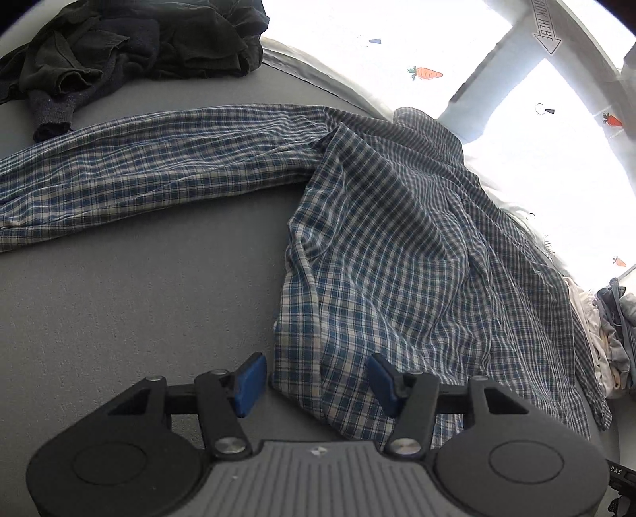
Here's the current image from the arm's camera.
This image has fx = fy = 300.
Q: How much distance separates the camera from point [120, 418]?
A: 2.4 inches
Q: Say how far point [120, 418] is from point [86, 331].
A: 4.1 inches
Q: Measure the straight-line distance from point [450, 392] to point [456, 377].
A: 6.9 inches
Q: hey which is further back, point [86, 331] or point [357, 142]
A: point [357, 142]
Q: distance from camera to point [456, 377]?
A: 9.5 inches
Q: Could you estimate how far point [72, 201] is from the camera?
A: 5.8 inches
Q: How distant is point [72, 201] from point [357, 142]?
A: 9.2 inches
